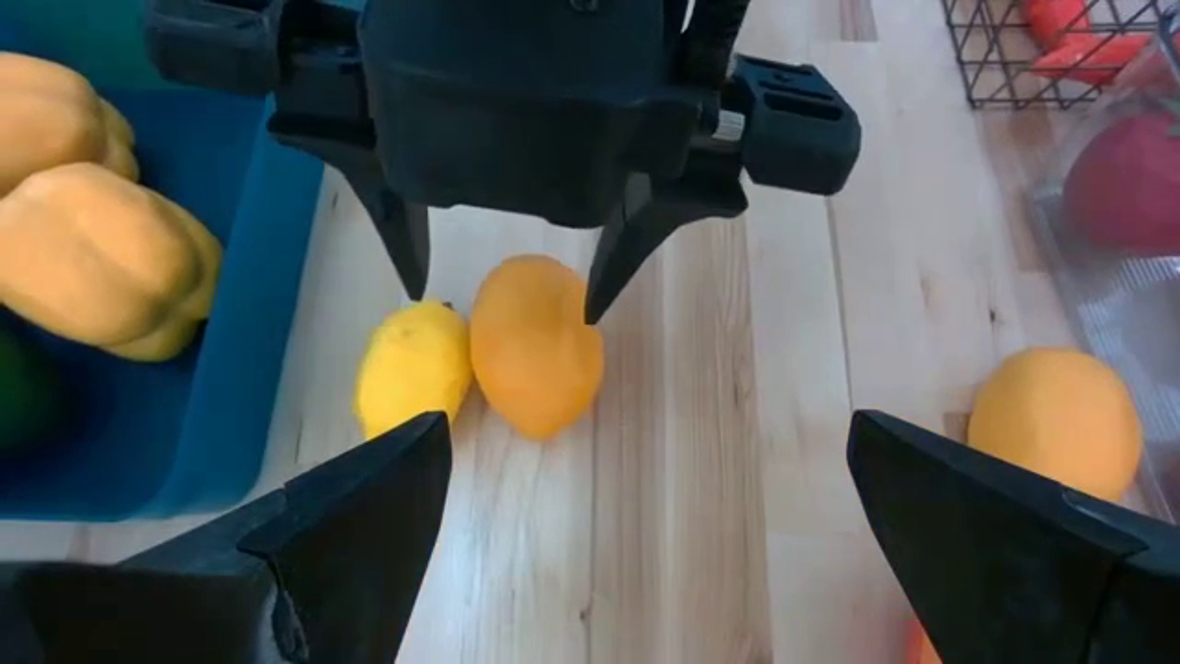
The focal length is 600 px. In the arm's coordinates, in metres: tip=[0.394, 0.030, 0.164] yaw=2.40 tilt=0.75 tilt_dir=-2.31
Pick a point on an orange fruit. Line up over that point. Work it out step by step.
Orange fruit: pixel (539, 362)
Going straight down, the gripper lands at: (621, 530)
Offset right in the picture ≈ -0.033 m
Offset up in the picture ≈ 0.058 m
Picture right, in the arm's axes = (cos(yaw), sin(yaw)) = (cos(2.40), sin(2.40)) = (-0.737, 0.675)
Picture up, in the arm's axes = (-sin(yaw), cos(yaw)) = (-0.675, -0.737)
Move = offset right × picture right + offset up × picture up = -0.033 × (-0.737, 0.675) + 0.058 × (-0.675, -0.737) = (-0.015, -0.065) m
Goal = tip + move = (0.394, 0.030) + (-0.015, -0.065) = (0.379, -0.035) m
Length of the move = √((-0.015)² + (-0.065)²) = 0.067 m
Already lined up (within 0.02 m)? 0.067 ≥ 0.02, so no
